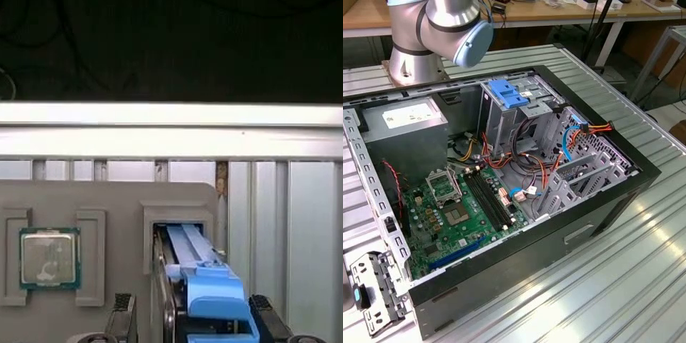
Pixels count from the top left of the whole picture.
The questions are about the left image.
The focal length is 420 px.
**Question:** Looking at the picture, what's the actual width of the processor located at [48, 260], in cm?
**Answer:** around 3.6 cm

